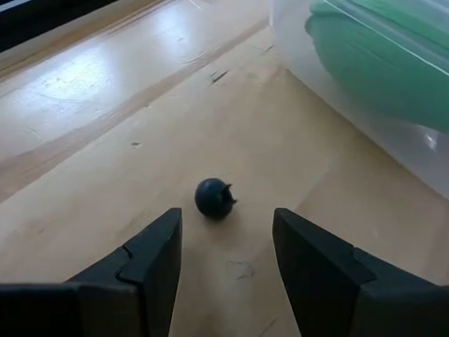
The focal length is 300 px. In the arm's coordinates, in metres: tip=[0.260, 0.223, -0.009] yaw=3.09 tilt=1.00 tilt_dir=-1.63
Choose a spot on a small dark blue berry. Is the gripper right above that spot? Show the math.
Small dark blue berry: pixel (213, 198)
Where the gripper would land: (231, 235)
Gap right in the image ≈ -0.007 m
Gap up in the image ≈ 0.013 m
Image right, in the arm's axes = (cos(yaw), sin(yaw)) = (cos(3.09), sin(3.09)) = (-0.999, 0.052)
Image up, in the arm's axes = (-sin(yaw), cos(yaw)) = (-0.052, -0.999)
Move = gap right × image right + gap up × image up = -0.007 × (-0.999, 0.052) + 0.013 × (-0.052, -0.999) = (0.006, -0.013) m
New position = tip + move = (0.260, 0.223) + (0.006, -0.013) = (0.266, 0.210) m
Distance to move = √(0.006² + (-0.013)²) = 0.014 m
Lined up (within 0.02 m)? 0.014 < 0.02, so yes
